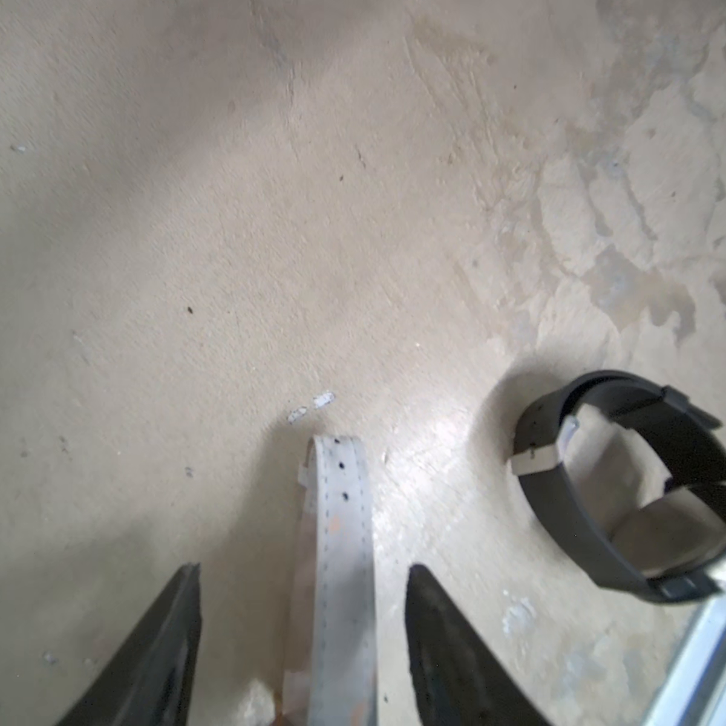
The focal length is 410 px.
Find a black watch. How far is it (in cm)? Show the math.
Position in the image: (705, 515)
Edge pixels: (559, 545), (717, 440)
Size in the image = √((717 - 559)² + (545 - 440)²) = 190 px
Actual size ≈ 5.4 cm
Distance from the camera = focal length · actual size / size in the image = 410 · 5.4 / 190 = 11.7 cm
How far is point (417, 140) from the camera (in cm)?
14.5
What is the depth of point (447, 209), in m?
0.143
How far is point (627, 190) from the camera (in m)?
0.157
